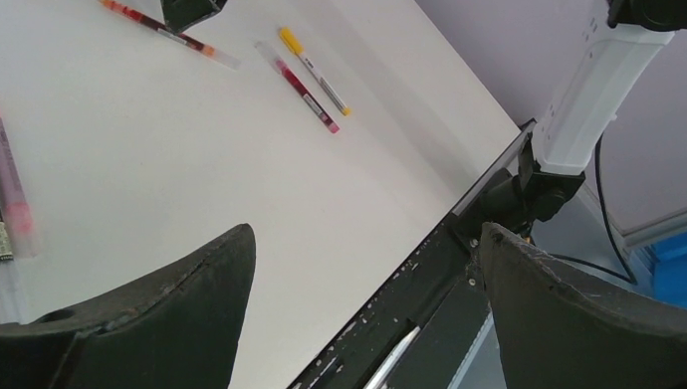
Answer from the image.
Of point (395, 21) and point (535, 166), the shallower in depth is point (535, 166).
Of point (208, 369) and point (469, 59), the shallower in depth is point (208, 369).
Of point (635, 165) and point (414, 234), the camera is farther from point (635, 165).
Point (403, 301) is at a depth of 464 mm.
